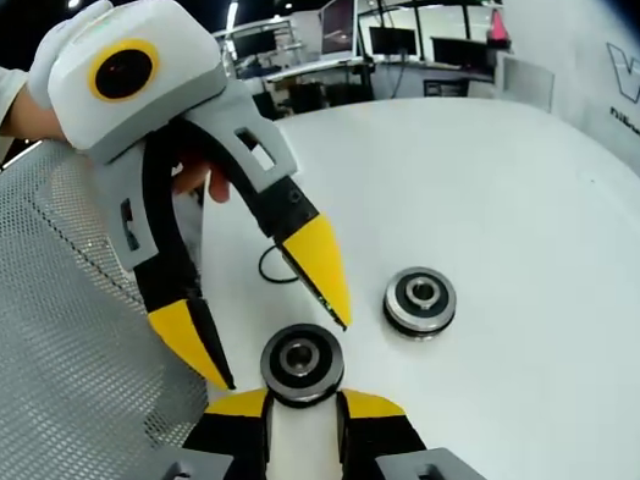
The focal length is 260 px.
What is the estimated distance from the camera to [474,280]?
155 mm

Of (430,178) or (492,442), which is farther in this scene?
(430,178)

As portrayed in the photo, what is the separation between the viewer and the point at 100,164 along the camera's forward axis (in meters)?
0.086

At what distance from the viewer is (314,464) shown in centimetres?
8.8

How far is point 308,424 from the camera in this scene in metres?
0.105

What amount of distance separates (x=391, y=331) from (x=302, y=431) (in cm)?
7.4

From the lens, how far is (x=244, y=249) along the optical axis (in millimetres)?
211

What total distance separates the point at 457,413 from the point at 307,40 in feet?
15.123

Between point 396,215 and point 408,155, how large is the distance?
134mm

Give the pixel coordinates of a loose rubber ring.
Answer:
[266, 270]

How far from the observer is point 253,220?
241mm

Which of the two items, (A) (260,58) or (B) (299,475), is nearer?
(B) (299,475)

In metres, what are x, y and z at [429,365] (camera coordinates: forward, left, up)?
(0.119, -0.060, -0.066)

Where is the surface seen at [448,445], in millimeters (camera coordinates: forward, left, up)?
(84, -65, -97)

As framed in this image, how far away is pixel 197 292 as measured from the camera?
0.106 metres

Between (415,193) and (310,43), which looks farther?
(310,43)

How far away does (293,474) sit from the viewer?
8.4 centimetres

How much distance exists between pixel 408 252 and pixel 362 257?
3.5cm
